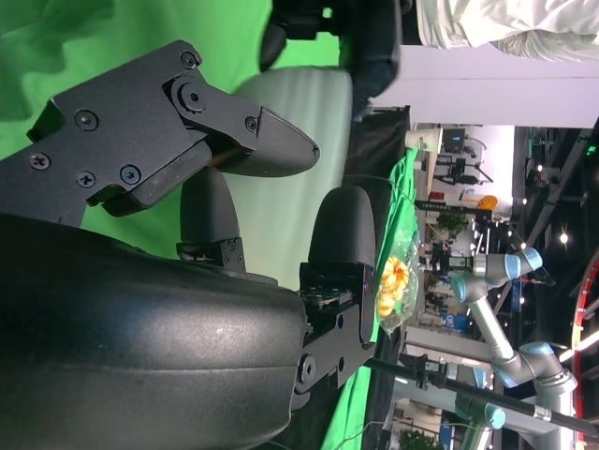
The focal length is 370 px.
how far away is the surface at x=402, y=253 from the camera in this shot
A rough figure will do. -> 106 centimeters.
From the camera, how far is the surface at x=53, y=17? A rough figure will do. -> 25 centimeters.
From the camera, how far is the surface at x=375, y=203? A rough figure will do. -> 106 centimeters.
